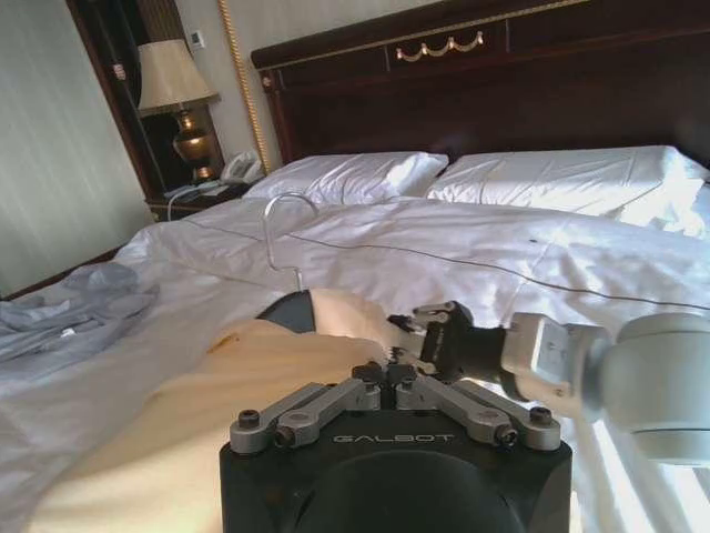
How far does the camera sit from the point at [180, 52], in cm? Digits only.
221.1
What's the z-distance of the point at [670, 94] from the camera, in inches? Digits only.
50.2
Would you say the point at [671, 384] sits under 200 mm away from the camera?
no
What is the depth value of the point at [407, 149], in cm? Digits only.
188.7
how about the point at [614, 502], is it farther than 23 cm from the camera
yes
